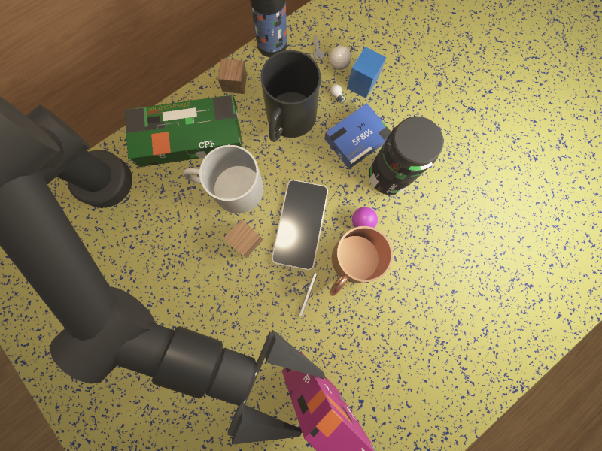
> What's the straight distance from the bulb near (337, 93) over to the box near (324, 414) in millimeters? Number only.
512
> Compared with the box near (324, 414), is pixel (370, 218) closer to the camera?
No
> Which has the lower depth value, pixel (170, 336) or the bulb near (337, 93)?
pixel (170, 336)
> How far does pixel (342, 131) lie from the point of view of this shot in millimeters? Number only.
589
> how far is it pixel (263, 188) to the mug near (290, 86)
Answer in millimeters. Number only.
192
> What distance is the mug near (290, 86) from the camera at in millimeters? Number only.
609
